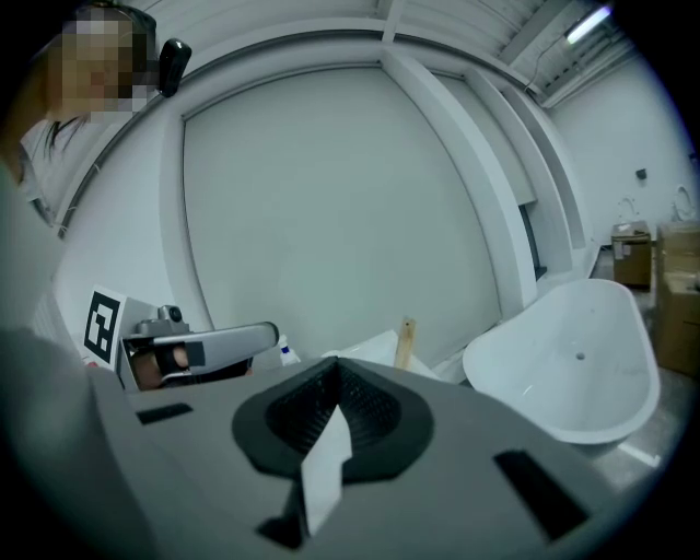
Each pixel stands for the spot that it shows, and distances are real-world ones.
> Work out how far point (229, 158) is from point (236, 276).
617 mm
> I'd like the distance from the camera to point (229, 158).
621 mm
> Tell me if point (376, 181) is beyond 2000 mm from the camera.
no
